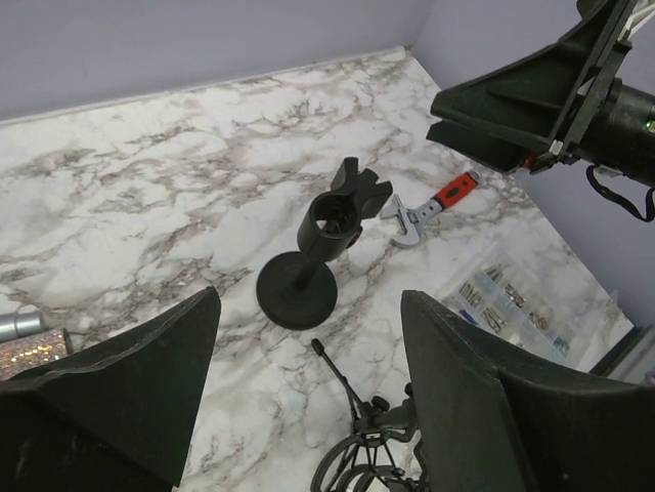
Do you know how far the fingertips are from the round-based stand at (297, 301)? 377 millimeters.
